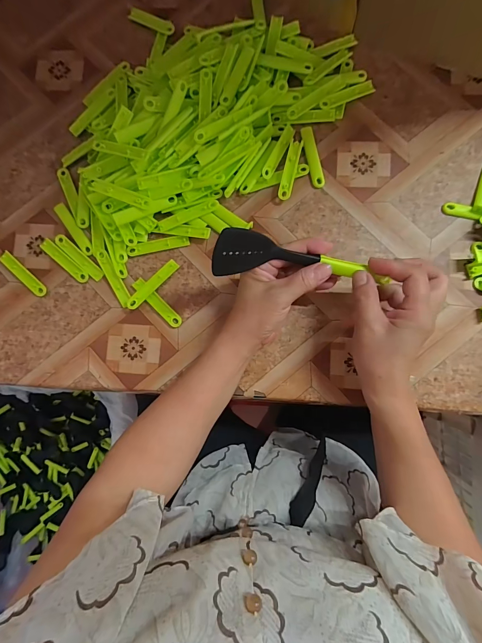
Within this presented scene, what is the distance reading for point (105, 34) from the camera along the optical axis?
0.408m

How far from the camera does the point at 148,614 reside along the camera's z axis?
190 mm

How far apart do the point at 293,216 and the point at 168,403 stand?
0.846 ft

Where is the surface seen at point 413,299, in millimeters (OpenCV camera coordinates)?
(150, -19, 268)

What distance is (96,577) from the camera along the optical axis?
194mm

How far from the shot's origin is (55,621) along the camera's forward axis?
0.168 metres

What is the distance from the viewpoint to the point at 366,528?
26.2 centimetres

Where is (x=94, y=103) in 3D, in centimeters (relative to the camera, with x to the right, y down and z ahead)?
(-18.7, -27.8, 39.4)

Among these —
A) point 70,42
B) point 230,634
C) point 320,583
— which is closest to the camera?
point 230,634

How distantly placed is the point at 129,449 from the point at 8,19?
0.584m

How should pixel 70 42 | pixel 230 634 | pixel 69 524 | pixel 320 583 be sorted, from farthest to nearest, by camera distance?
pixel 70 42, pixel 69 524, pixel 320 583, pixel 230 634

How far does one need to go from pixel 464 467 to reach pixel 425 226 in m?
0.717

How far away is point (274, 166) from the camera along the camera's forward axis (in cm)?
37.1

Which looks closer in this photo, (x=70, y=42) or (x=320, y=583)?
(x=320, y=583)

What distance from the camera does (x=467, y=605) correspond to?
0.681 ft

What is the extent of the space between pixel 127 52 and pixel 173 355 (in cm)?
40.3

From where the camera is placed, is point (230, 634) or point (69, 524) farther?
point (69, 524)

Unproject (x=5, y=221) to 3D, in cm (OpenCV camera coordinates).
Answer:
(-30.1, -12.8, 39.4)

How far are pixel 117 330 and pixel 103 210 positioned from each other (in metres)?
0.143

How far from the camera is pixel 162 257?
37.8cm

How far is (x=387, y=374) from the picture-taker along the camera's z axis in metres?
0.277

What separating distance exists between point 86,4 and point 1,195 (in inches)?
11.09

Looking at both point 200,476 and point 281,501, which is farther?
point 200,476
